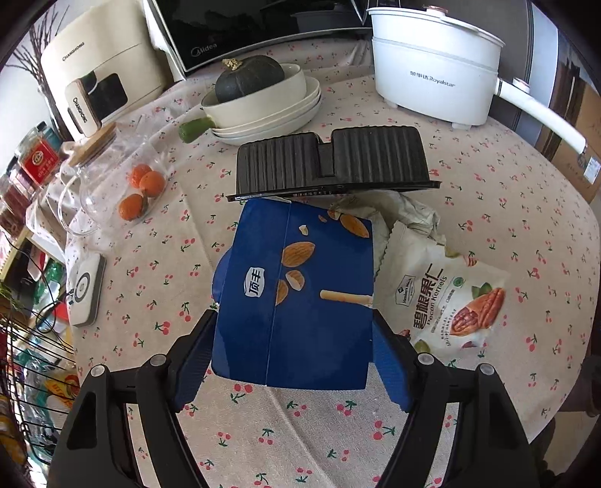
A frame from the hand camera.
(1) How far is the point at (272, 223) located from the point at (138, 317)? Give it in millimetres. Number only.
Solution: 177
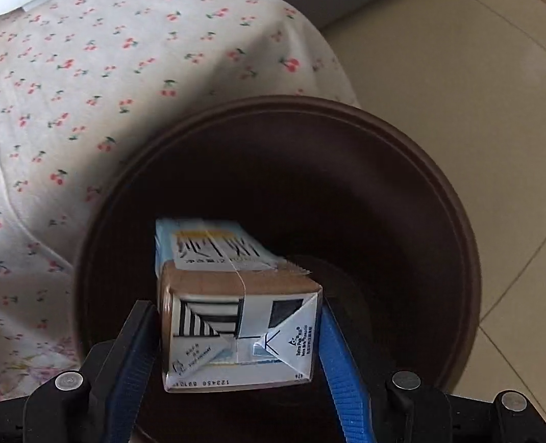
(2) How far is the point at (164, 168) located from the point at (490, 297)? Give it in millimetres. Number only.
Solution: 432
